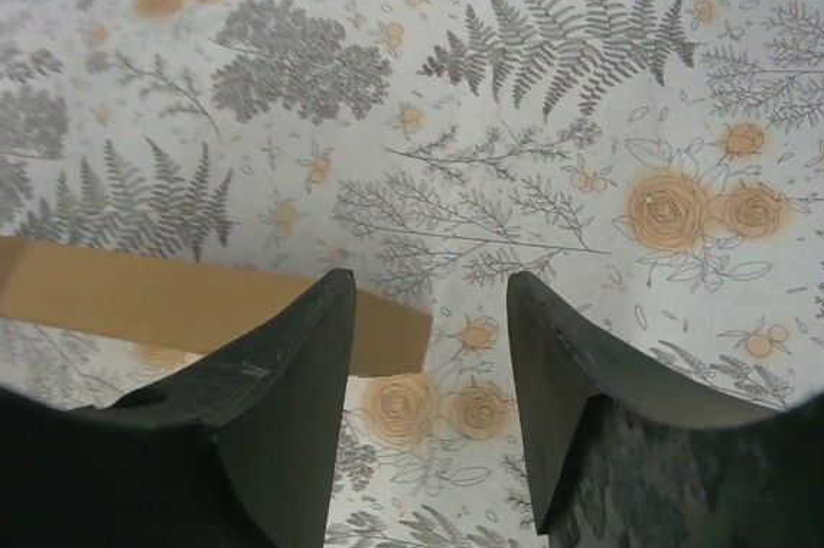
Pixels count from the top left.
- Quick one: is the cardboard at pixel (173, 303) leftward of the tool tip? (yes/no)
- yes
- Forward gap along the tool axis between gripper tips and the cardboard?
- Close to 3.2 cm.
